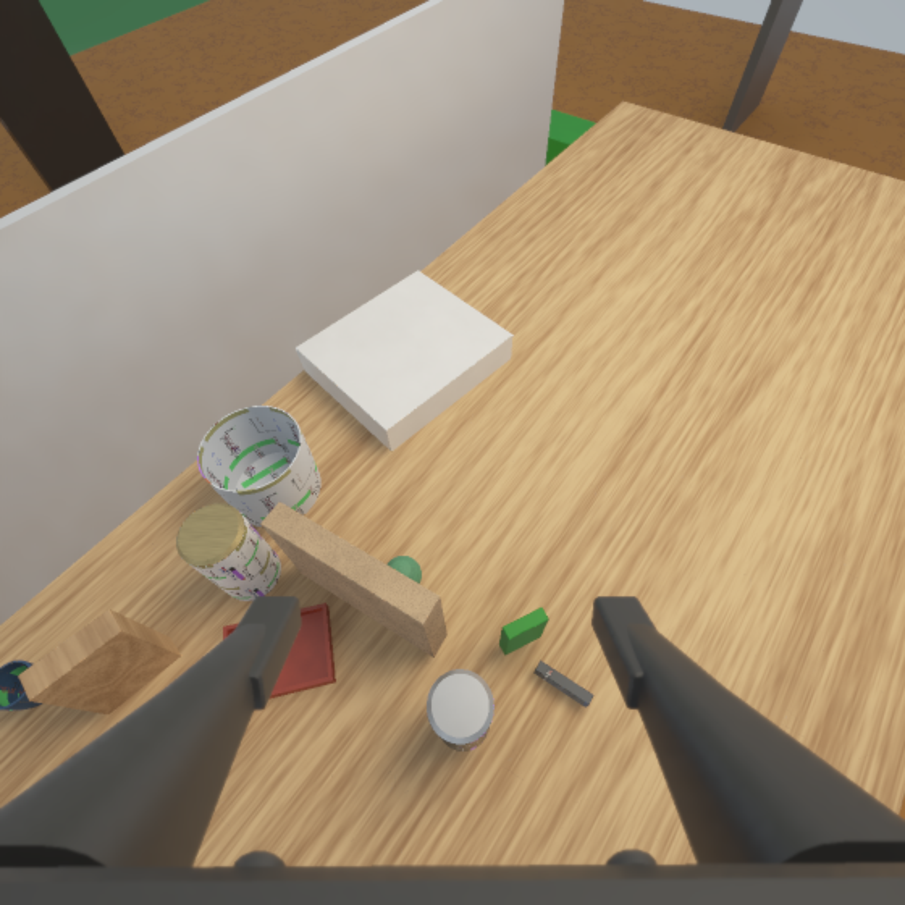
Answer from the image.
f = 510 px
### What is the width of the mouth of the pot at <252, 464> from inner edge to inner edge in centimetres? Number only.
11.3

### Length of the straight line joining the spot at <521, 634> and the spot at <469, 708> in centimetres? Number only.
10.6

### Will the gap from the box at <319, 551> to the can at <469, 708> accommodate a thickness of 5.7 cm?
No.

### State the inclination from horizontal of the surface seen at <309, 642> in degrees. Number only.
0

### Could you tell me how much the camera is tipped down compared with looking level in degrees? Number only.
57

